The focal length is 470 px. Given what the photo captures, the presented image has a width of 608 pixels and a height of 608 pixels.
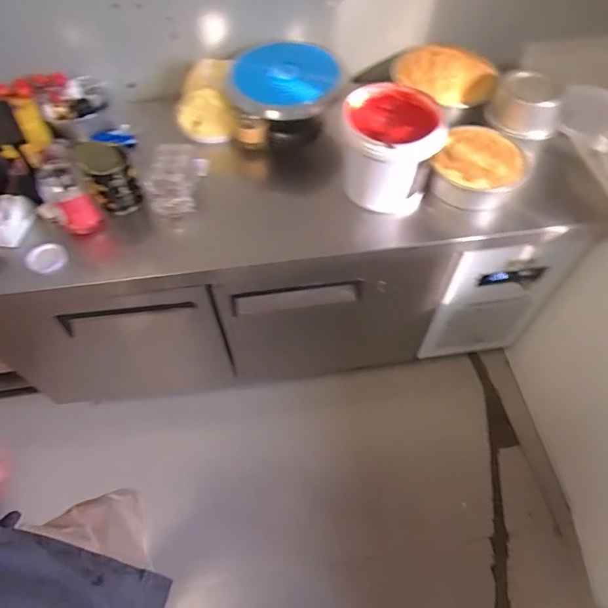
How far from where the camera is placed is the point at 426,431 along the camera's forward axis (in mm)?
1642

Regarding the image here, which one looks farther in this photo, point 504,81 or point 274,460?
point 274,460

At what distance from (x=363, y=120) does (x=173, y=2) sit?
1.621 feet

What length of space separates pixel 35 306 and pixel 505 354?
1.480m

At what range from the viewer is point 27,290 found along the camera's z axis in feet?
3.108

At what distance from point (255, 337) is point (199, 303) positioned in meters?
0.278

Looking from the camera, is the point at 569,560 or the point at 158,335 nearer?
the point at 158,335

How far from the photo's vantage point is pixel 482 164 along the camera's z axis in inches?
41.08

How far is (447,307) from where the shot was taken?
128.3 centimetres

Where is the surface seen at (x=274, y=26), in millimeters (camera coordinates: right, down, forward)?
(-75, -701, 1188)

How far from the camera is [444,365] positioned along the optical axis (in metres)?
1.682

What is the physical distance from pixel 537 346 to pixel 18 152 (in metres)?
1.610

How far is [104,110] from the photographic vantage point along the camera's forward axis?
112.8 centimetres

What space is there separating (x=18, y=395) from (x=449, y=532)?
4.883 ft

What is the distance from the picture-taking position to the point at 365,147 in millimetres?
914

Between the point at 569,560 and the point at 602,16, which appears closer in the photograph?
the point at 569,560

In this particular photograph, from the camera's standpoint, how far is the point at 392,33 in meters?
1.329

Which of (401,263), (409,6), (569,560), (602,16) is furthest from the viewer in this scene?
(602,16)

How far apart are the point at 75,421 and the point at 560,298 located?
1721 millimetres

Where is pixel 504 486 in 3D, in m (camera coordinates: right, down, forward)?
(0.638, 0.582, 1.500)

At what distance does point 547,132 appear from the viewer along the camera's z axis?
1.094 m

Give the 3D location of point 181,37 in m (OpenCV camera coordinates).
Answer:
(-0.306, -0.665, 1.172)

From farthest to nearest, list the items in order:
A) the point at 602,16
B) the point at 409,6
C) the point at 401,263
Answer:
the point at 602,16 → the point at 409,6 → the point at 401,263
